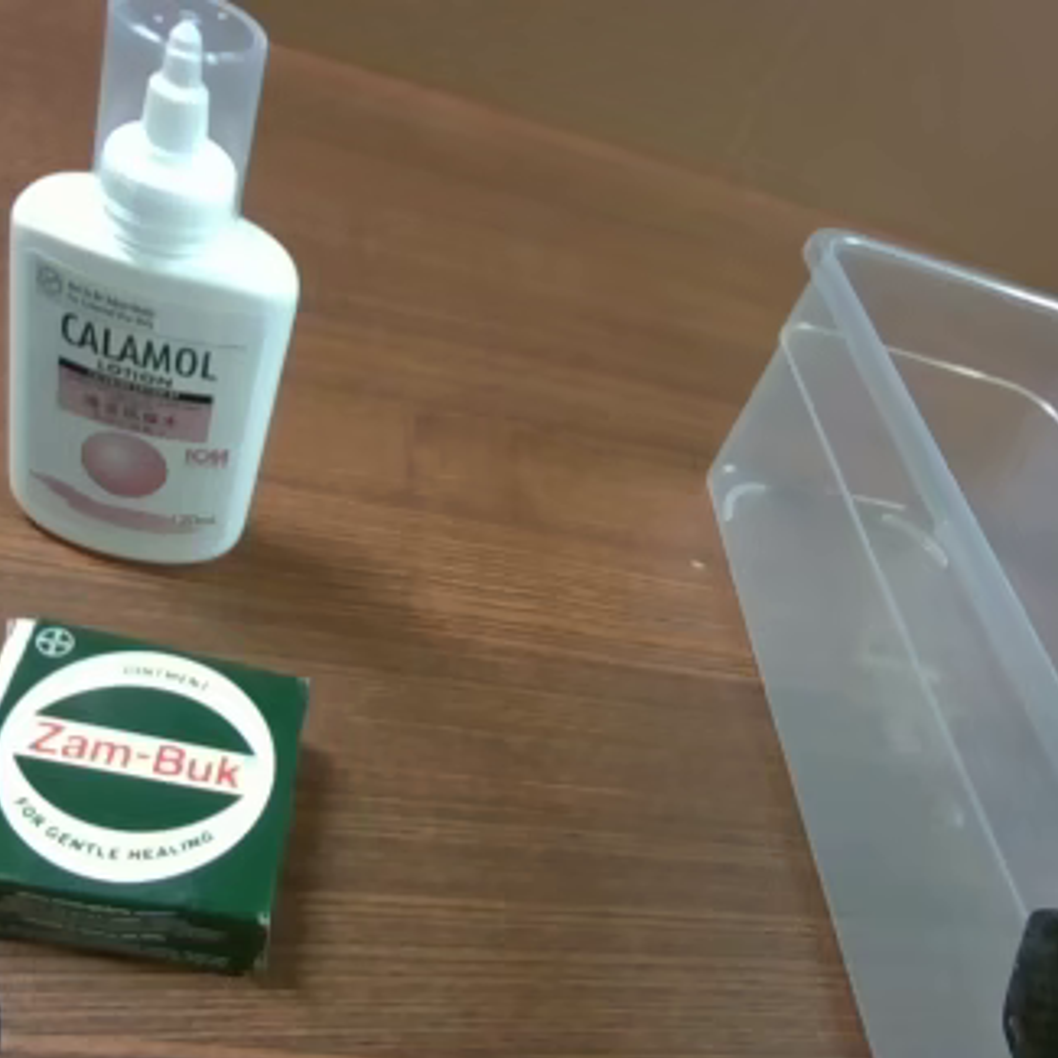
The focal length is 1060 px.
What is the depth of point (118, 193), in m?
0.212
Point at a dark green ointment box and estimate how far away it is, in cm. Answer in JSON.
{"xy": [109, 844], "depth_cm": 20.5}
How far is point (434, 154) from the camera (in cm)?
51.4
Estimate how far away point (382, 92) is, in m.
0.541
